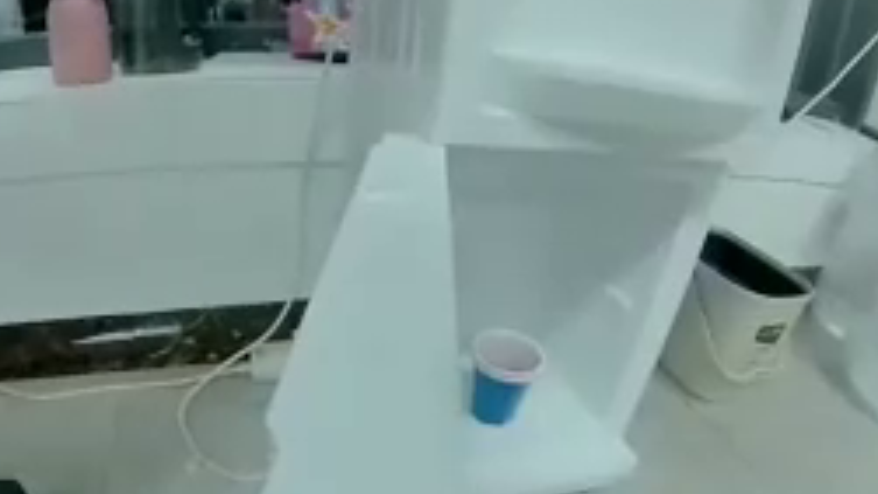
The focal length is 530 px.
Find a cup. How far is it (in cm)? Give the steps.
Pixel: (508, 362)
Edge pixels: (505, 426), (510, 331)
Size in pixels = √((510 - 505)² + (426 - 331)²) = 95 px
Actual size ≈ 10.0 cm
Depth = focal length · actual size / size in pixels = 530 · 10.0 / 95 = 55.8 cm
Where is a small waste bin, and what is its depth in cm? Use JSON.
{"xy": [739, 306], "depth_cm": 63.3}
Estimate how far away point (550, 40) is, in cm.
30.7
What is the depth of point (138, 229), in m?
0.60
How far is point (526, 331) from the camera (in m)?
0.60
